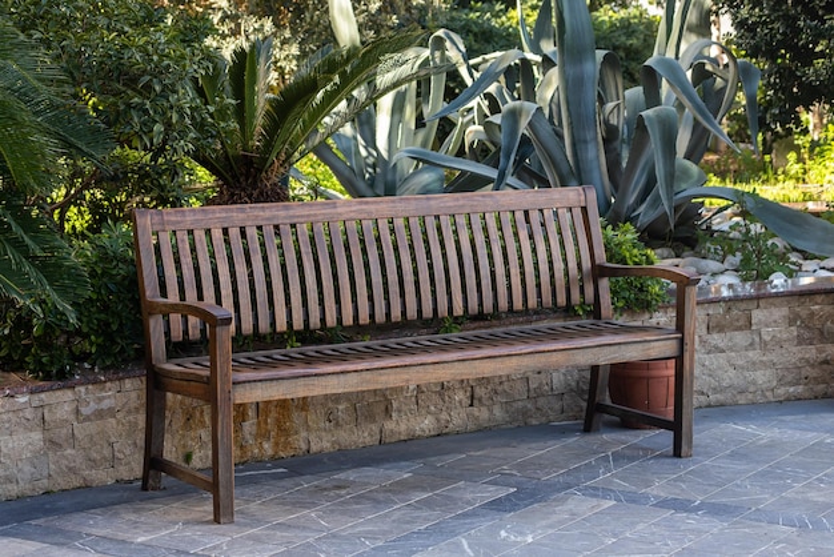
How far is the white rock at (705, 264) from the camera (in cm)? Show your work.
Endpoints: (680, 263), (724, 269)
True size: about 25.6 cm
Size in the image = sqrt((724 - 680)^2 + (269 - 263)^2) = 44 px
Focal length: about 1280 px
Distance = focal length * true size / size in the image = 1280 * 25.6 / 44 = 744.7 cm
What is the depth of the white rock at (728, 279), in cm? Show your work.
Endpoints: (713, 279), (739, 277)
True size: about 14.2 cm
Size in the image = sqrt((739 - 713)^2 + (279 - 277)^2) = 26 px
Distance = focal length * true size / size in the image = 1280 * 14.2 / 26 = 699.1 cm
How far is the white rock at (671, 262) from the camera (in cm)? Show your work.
Endpoints: (656, 262), (681, 262)
True size: about 14.6 cm
Size in the image = 681 - 656 = 25 px
Distance = focal length * true size / size in the image = 1280 * 14.6 / 25 = 747.5 cm
